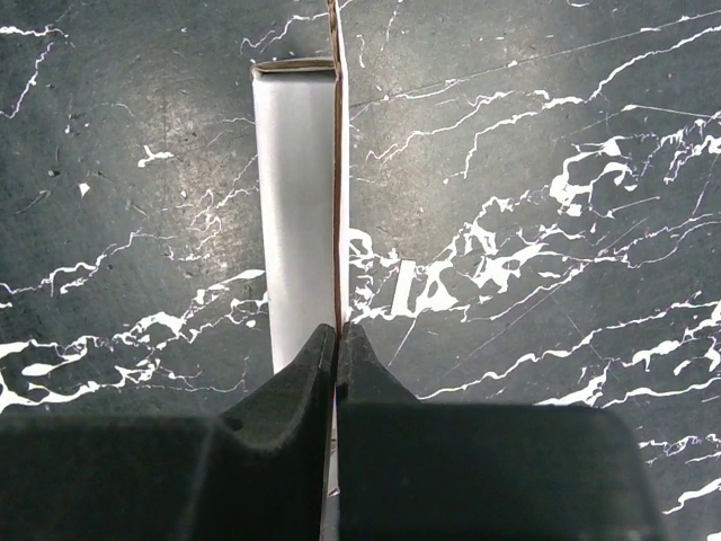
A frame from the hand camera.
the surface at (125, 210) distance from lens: 22.3 cm
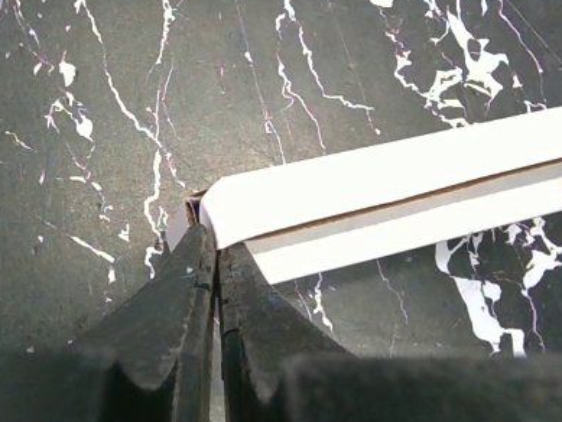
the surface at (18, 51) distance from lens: 22.0 cm
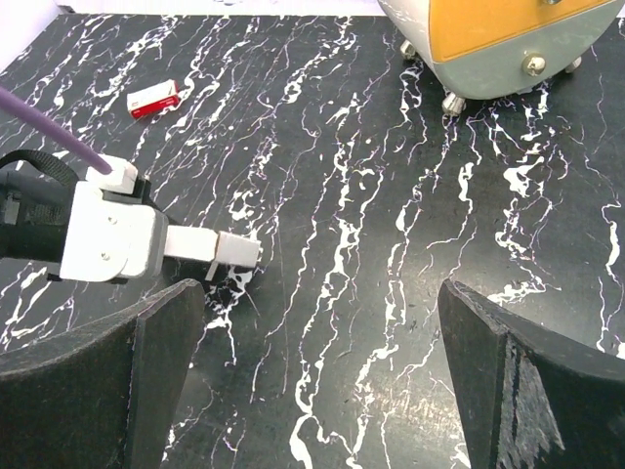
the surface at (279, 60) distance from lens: 62.7 cm
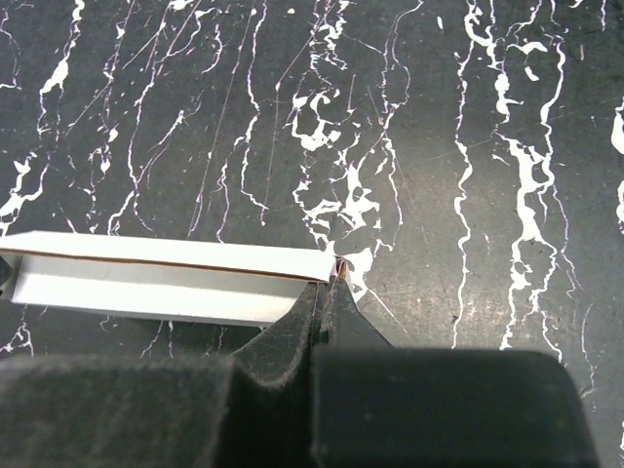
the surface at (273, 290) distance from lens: 15.6 cm
